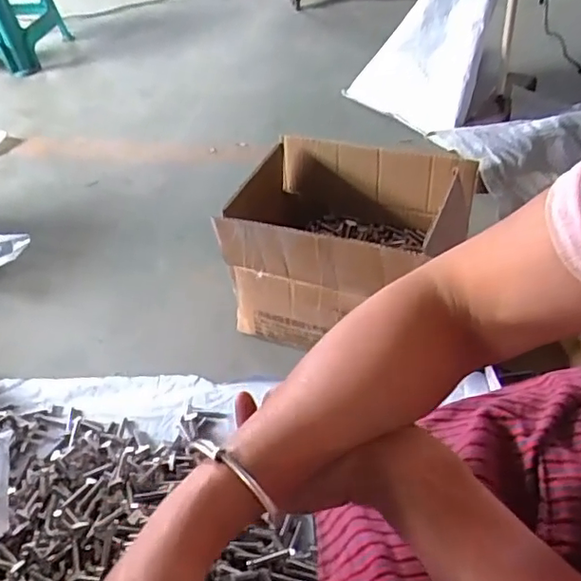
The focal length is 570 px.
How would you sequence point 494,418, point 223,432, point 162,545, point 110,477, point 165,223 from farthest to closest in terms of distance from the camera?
1. point 165,223
2. point 223,432
3. point 110,477
4. point 494,418
5. point 162,545

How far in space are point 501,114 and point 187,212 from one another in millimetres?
794

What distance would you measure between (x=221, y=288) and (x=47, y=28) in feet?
5.41

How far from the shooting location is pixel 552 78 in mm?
1501

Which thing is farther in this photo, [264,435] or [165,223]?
[165,223]

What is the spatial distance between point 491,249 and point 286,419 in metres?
0.15

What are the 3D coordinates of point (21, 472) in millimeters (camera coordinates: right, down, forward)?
(-416, 281, 888)

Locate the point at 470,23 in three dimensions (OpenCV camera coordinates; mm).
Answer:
(441, -655, 1409)

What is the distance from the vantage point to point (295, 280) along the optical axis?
0.88 meters

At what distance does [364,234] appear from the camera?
1.02 m

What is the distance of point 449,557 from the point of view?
286 millimetres

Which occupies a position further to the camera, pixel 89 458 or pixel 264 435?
pixel 89 458

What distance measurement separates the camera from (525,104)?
1.43 metres

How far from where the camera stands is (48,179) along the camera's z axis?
4.875 ft

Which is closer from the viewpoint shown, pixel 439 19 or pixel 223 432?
pixel 223 432

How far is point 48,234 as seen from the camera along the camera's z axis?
1345 mm

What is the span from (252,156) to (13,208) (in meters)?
0.61

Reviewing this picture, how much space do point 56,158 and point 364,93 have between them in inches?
33.50

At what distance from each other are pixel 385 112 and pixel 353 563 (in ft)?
4.61

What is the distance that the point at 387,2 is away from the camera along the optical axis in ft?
7.06

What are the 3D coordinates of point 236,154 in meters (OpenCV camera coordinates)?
(-0.146, -0.370, 1.563)

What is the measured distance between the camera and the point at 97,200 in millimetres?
1419

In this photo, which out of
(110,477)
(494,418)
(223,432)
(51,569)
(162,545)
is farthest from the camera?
(223,432)
